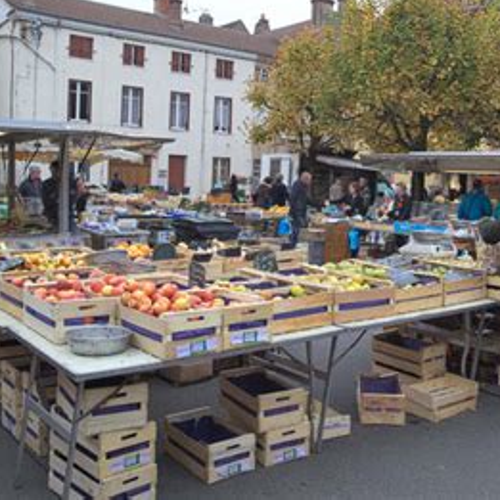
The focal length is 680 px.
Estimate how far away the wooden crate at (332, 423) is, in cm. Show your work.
Endpoints: (314, 400), (314, 440)
True size ≈ 28.1 cm
Size in the image = 440 − 400 = 40 px
Distance = focal length × true size / size in the image = 680 × 28.1 / 40 = 477.7 cm
